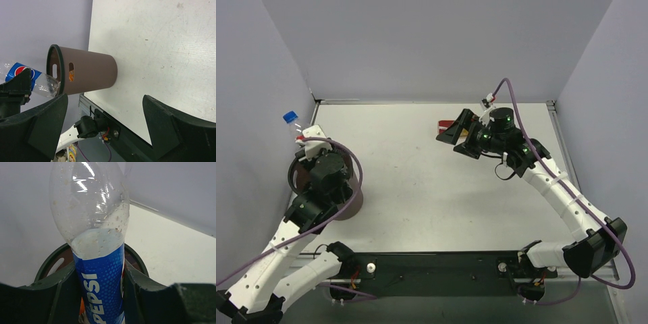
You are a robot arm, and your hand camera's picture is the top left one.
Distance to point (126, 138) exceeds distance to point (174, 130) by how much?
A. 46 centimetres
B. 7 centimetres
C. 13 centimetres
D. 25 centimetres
A.
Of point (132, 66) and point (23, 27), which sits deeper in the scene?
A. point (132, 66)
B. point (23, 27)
B.
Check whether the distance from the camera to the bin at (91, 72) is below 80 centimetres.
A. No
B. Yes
B.
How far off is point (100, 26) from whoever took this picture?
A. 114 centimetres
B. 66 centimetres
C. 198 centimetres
B.
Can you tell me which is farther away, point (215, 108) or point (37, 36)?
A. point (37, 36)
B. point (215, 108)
A.
